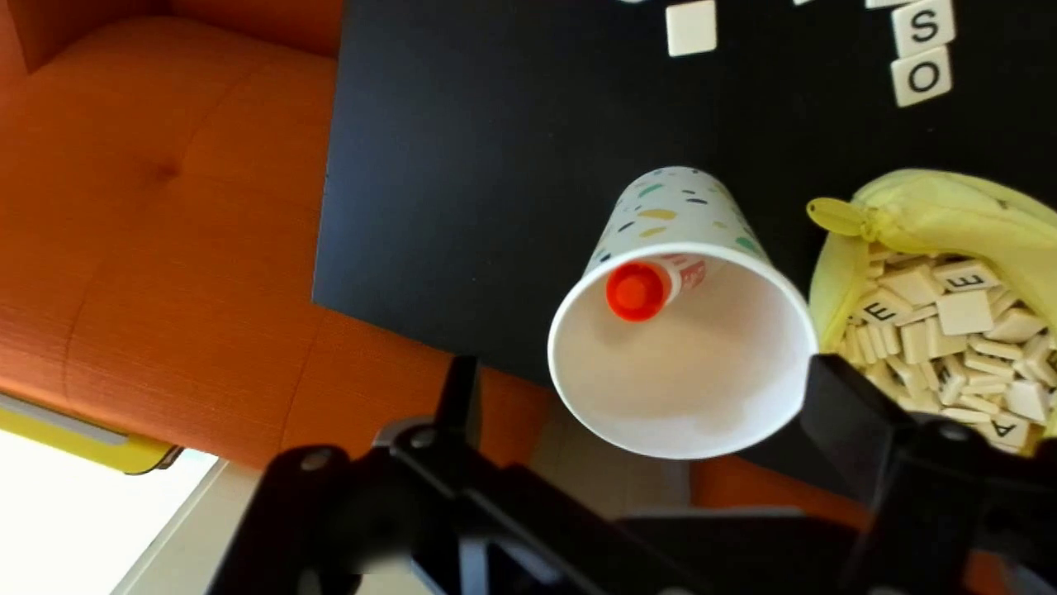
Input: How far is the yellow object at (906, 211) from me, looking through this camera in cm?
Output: about 22.0 centimeters
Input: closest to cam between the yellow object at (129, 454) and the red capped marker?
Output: the red capped marker
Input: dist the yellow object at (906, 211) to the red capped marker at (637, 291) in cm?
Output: about 11.4 centimeters
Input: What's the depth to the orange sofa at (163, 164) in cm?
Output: about 54.6 centimeters
